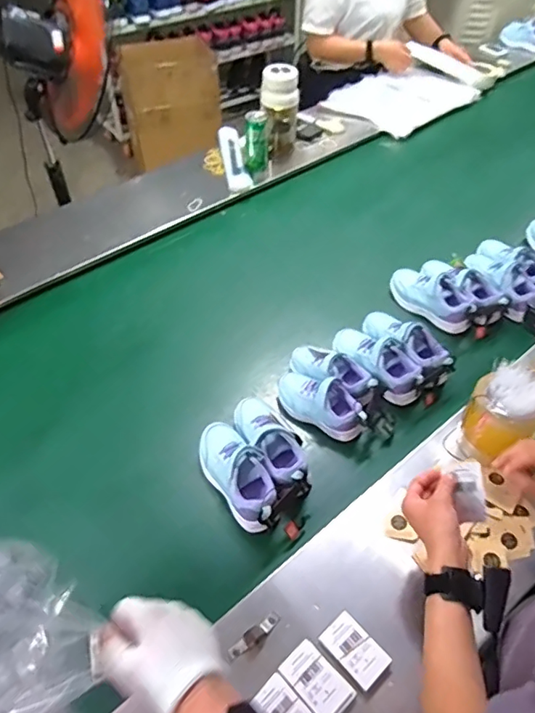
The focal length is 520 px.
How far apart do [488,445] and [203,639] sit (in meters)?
0.520

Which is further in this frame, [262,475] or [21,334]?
[21,334]

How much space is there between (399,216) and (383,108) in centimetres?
44.4

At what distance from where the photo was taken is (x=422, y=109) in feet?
5.085

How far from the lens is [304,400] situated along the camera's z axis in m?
0.895

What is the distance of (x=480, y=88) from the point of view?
1.647 metres

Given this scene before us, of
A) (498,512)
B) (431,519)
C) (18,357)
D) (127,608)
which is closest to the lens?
(127,608)

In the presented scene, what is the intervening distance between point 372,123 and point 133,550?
1341 mm

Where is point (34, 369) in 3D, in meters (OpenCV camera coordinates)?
(-0.441, 0.026, 0.980)

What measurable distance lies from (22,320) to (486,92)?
152.4 centimetres

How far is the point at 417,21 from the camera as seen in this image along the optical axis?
5.609ft

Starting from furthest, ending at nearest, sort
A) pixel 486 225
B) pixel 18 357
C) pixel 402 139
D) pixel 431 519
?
pixel 402 139, pixel 486 225, pixel 18 357, pixel 431 519

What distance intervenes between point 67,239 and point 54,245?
0.110 feet

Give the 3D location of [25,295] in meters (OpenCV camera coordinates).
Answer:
(-0.517, -0.130, 1.109)

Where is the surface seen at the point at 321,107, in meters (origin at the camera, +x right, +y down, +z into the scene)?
(0.159, -0.738, 1.554)

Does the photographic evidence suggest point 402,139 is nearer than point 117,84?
Yes

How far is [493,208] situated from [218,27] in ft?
5.993

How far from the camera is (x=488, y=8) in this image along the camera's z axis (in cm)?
191.8

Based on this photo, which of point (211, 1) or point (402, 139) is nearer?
point (402, 139)

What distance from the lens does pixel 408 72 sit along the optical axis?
1.688 m

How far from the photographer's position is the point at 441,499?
0.645 metres

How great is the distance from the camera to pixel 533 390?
731mm

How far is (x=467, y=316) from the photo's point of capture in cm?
101.1
